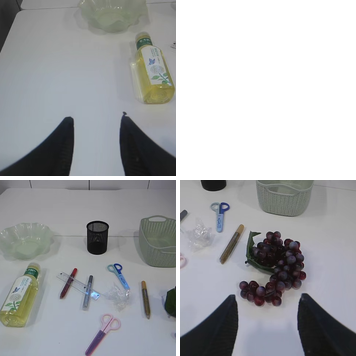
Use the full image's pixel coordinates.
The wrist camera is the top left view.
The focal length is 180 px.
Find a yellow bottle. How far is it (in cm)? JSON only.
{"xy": [153, 70], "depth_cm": 38.9}
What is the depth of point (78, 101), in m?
0.418
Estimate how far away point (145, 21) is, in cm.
60.5
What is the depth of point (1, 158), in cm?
34.6
